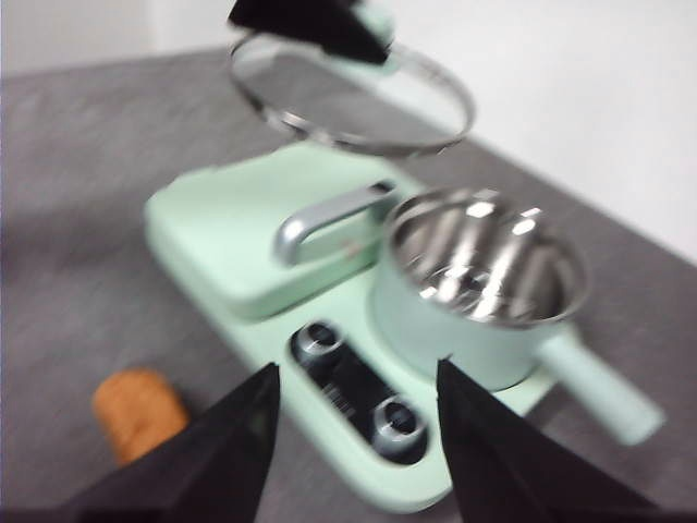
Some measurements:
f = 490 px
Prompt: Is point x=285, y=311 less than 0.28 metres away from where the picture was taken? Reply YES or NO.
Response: NO.

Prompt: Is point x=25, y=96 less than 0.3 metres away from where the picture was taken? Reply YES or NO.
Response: NO.

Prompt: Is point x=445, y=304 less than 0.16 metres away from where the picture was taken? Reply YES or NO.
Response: NO.

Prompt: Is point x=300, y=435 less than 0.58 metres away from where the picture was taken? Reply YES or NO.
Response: YES.

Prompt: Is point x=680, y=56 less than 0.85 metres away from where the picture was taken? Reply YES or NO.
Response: YES.

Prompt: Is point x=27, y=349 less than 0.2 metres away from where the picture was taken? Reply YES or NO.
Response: NO.

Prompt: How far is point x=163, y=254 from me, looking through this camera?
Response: Around 0.448 metres.

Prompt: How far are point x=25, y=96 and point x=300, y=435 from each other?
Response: The distance is about 0.643 metres.

